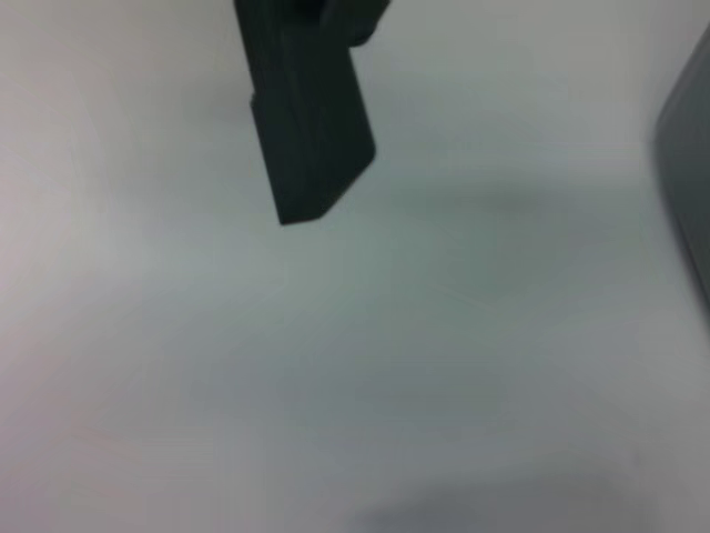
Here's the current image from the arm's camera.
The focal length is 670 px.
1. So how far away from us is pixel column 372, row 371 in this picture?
approximately 23.2 centimeters
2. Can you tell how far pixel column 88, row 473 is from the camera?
approximately 20.9 centimeters
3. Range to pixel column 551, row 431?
approximately 22.6 centimeters
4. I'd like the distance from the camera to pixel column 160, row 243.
approximately 25.2 centimeters
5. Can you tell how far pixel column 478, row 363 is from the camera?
approximately 23.6 centimeters
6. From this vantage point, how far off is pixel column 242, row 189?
approximately 26.7 centimeters
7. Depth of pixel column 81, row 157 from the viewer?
approximately 26.9 centimeters
